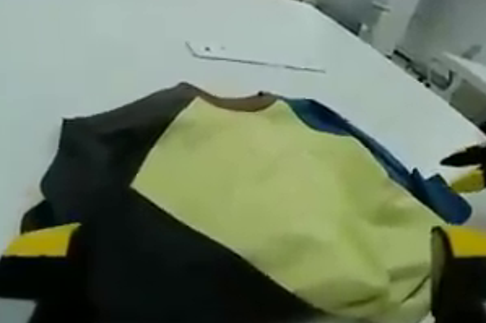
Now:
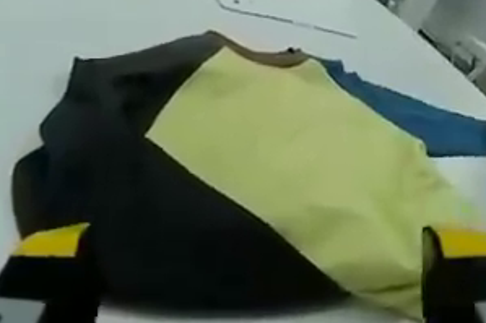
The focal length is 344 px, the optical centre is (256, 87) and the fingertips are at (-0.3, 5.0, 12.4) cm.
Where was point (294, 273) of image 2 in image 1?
[267, 297]
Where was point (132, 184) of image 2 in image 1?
[120, 228]
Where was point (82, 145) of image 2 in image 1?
[75, 196]
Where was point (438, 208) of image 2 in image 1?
[406, 230]
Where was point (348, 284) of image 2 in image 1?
[318, 302]
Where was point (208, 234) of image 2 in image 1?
[188, 267]
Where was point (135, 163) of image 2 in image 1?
[123, 210]
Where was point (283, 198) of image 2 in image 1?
[255, 232]
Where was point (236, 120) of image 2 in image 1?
[210, 166]
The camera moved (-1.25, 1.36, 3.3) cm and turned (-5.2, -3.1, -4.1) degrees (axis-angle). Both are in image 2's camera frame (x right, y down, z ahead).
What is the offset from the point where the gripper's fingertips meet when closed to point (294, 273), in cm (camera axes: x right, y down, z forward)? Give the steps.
In image 1: (267, 297)
Lens distortion: too large to triangulate
Estimated depth ≈ 16.9 cm
Right of the camera ≈ 2.1 cm
Down from the camera ≈ 10.3 cm
Offset = (right, down, depth) - fingertips = (2.1, 10.3, 16.9) - (-0.3, 5.0, 12.4) = (2.4, 5.3, 4.5) cm
Between the fingers? no
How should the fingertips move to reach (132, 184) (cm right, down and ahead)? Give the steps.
In image 1: (120, 228)
Lens distortion: too large to triangulate
Estimated depth ≈ 17.5 cm
Right of the camera ≈ -6.8 cm
Down from the camera ≈ 5.4 cm
Offset = (right, down, depth) - fingertips = (-6.8, 5.4, 17.5) - (-0.3, 5.0, 12.4) = (-6.5, 0.4, 5.1) cm
Between the fingers? no
